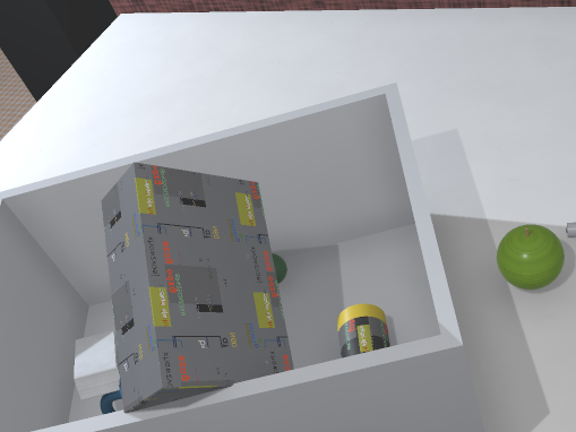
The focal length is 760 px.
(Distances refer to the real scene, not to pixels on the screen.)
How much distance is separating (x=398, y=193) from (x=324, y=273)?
0.112m

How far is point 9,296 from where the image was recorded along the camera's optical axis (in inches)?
28.21

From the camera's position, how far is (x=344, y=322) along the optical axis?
677 millimetres

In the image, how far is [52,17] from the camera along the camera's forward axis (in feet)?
8.470

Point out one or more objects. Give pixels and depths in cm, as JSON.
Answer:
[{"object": "block", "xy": [96, 365], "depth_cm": 63.1}, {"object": "box", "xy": [190, 285], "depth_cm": 52.4}]

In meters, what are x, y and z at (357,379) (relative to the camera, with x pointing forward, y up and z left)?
(0.491, -0.107, -0.045)

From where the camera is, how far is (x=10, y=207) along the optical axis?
0.760m

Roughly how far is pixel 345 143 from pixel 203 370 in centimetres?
30.0

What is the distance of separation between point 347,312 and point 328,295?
0.082 m

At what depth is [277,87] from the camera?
1063 millimetres

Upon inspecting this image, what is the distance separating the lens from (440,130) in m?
0.893

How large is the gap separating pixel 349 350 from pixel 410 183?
0.160 metres

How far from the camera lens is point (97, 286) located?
0.840 meters

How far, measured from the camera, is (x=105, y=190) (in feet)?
2.460

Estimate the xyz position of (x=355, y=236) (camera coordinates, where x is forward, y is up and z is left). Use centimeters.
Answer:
(80.5, -2.2, -7.2)
